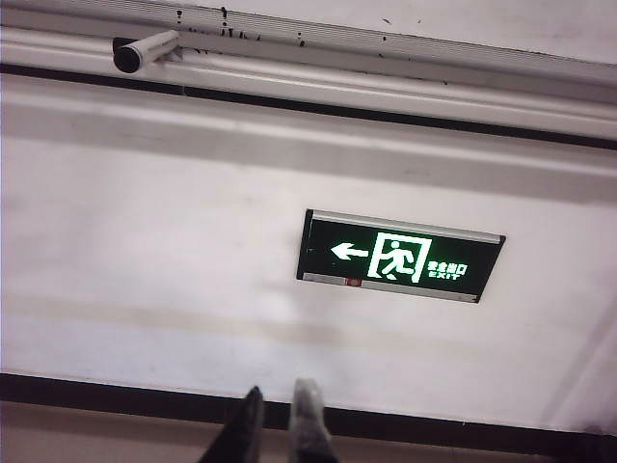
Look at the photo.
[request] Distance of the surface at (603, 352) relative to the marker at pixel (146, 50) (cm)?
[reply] 102.4cm
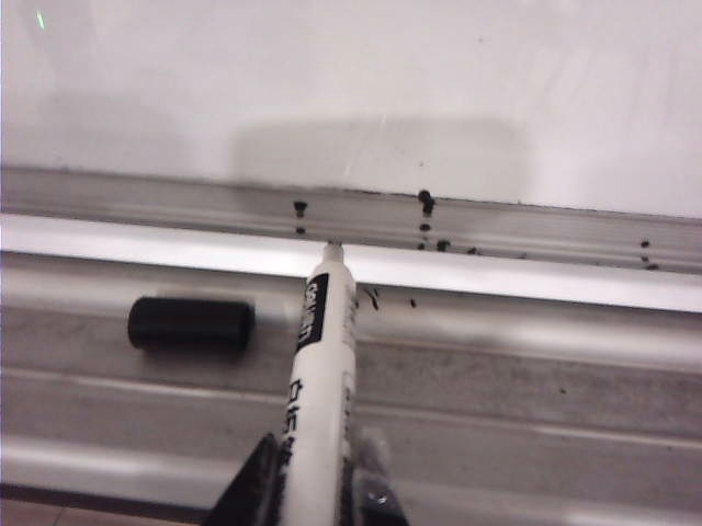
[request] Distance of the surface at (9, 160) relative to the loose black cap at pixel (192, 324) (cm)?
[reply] 7.6cm
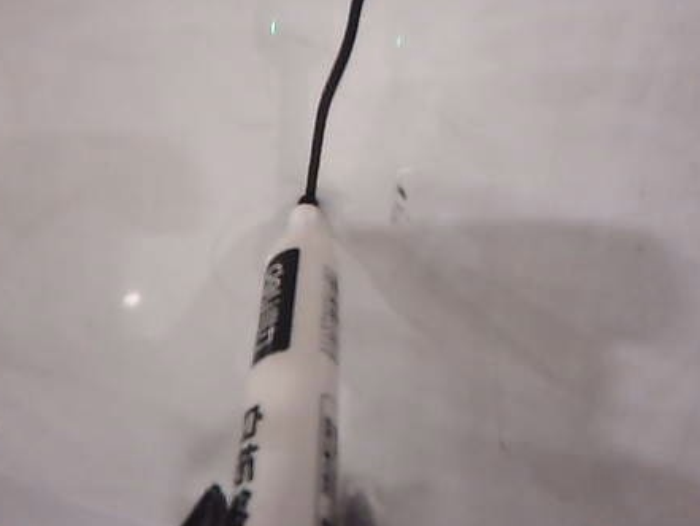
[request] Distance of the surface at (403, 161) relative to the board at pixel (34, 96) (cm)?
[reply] 9.3cm
